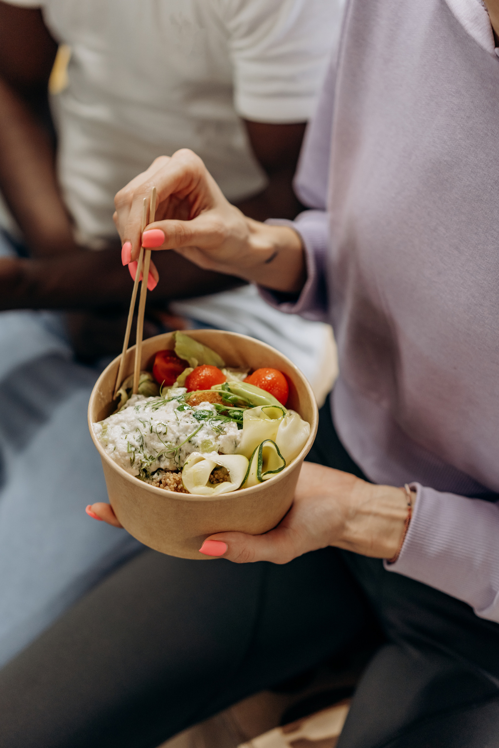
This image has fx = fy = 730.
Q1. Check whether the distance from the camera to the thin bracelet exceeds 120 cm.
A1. no

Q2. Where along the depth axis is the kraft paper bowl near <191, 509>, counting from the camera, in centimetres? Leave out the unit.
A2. 43.0

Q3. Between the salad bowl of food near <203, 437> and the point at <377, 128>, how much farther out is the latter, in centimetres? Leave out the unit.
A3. 11.3

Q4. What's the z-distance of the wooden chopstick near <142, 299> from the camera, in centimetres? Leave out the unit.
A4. 45.5

